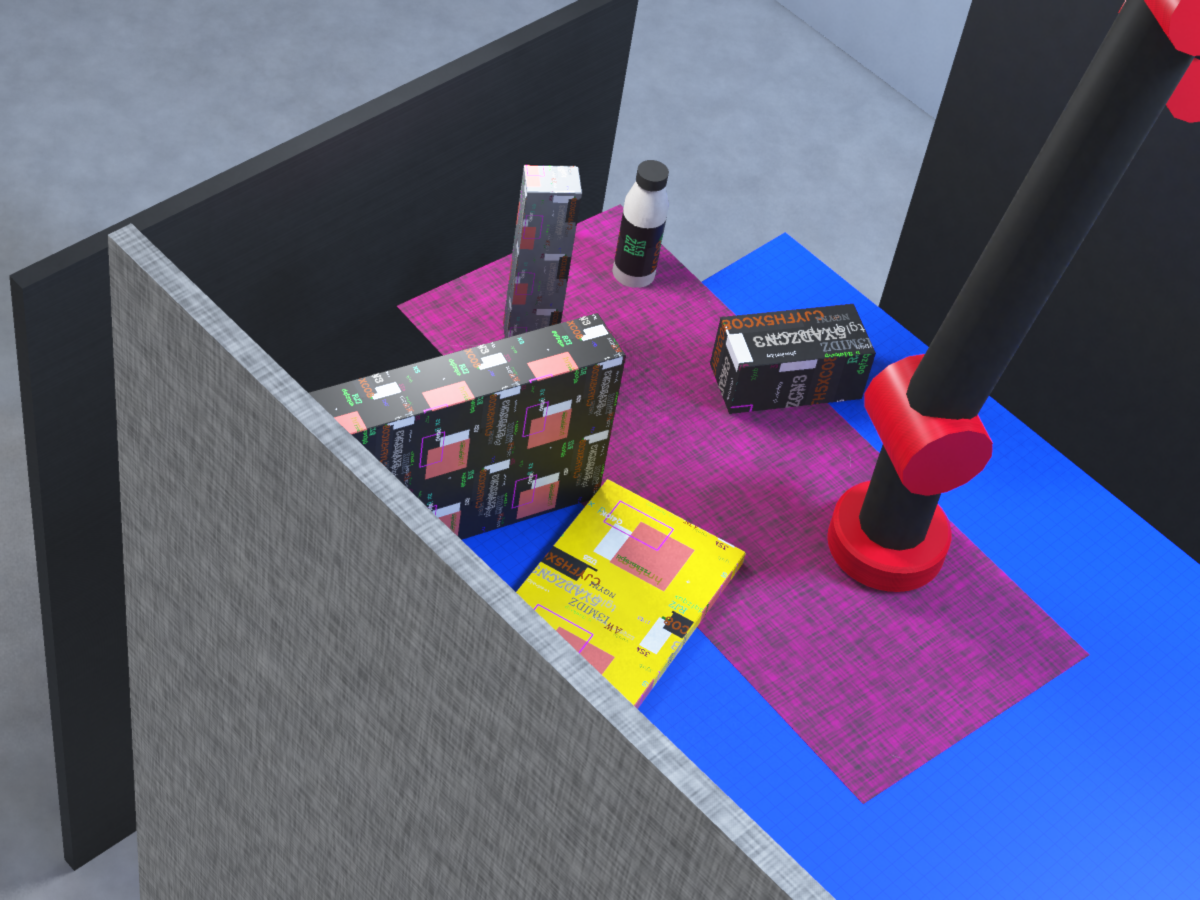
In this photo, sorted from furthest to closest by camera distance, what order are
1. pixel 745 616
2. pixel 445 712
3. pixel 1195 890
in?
1. pixel 745 616
2. pixel 1195 890
3. pixel 445 712

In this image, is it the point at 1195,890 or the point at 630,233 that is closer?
the point at 1195,890

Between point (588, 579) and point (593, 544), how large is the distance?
0.040m

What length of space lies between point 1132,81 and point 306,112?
2.142 meters

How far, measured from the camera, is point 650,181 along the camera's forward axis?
219.0 cm

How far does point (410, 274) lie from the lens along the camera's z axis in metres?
2.415

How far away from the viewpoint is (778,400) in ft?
7.199

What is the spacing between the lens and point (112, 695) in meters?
2.530

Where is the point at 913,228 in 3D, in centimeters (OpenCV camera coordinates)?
(34.9, -24.7, 258.5)

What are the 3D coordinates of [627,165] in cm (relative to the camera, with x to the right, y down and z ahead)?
(4.3, -44.8, 365.1)

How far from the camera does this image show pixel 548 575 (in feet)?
6.625

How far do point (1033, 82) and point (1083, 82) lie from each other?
25.01 inches

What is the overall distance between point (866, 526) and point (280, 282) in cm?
62.6

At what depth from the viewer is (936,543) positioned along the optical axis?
207.3 cm

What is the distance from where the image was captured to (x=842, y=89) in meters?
3.840

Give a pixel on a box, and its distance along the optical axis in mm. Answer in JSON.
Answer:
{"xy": [542, 248], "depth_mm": 2113}

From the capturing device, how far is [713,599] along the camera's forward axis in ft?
6.663

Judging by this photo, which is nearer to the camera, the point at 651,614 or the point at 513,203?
the point at 651,614
